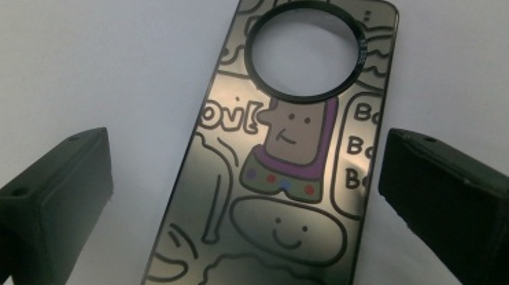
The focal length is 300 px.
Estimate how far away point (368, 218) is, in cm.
12.3
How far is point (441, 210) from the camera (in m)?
0.072
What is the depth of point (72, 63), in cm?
18.2
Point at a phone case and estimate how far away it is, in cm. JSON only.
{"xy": [264, 221], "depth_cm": 12.4}
